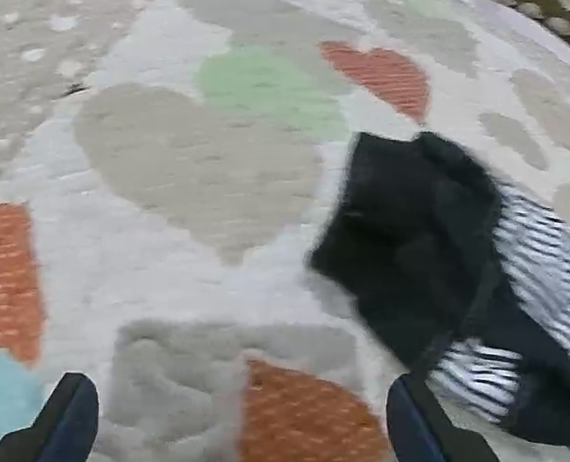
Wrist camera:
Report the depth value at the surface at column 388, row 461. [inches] 6.9 in.
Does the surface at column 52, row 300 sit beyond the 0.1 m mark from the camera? Yes.
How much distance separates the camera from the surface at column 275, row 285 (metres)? 0.210 m.
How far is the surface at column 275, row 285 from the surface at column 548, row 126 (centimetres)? 34.8 cm.
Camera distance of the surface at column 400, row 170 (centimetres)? 22.7 cm.
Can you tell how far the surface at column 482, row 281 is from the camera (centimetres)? 21.2 cm.
